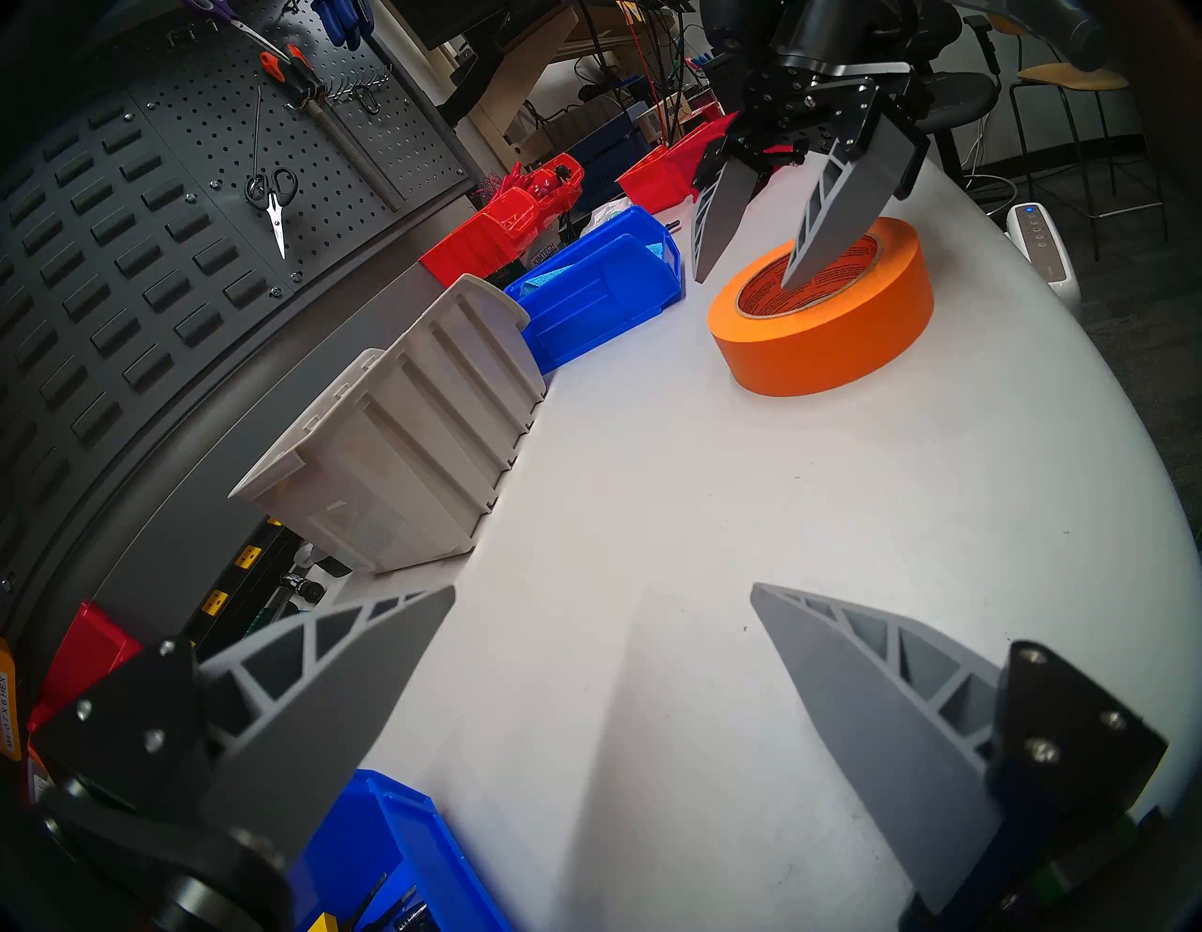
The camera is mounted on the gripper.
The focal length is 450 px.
farthest of the large beige ribbed tool box and the blue bin located at 615,283: the blue bin
breadth of the large beige ribbed tool box: 23.4 cm
d(the blue bin located at 615,283, the large beige ribbed tool box located at 386,474): 25.2 cm
